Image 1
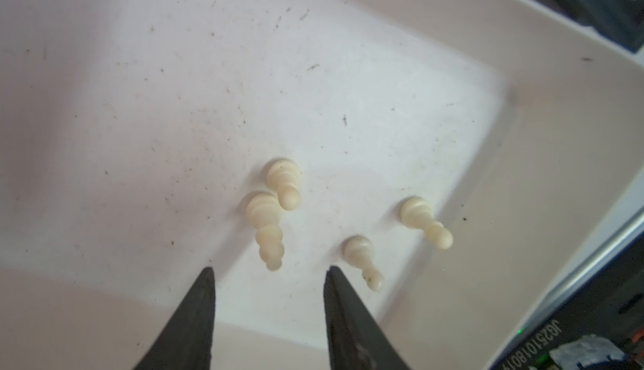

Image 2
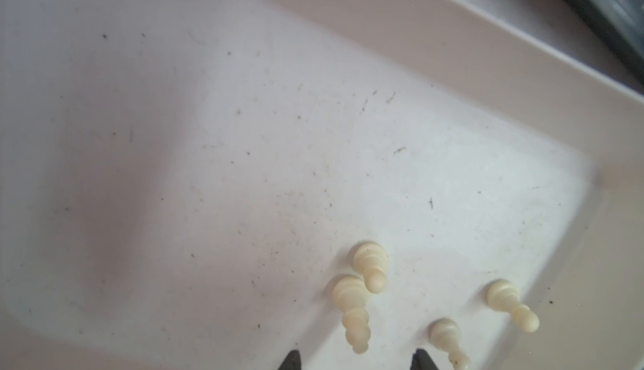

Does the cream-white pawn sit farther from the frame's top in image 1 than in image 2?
no

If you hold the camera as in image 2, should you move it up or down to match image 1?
down

